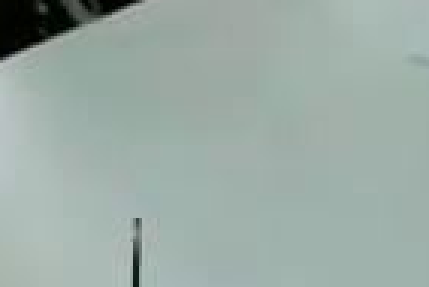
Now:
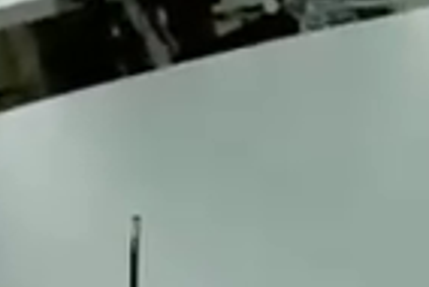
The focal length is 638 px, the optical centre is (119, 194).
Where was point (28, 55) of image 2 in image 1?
out of view
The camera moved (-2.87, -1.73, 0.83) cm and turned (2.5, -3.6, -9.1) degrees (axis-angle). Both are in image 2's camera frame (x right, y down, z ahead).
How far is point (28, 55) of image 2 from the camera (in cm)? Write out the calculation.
Match in image 1: out of view, so can't triangulate
Depth by eye: about 281.5 cm
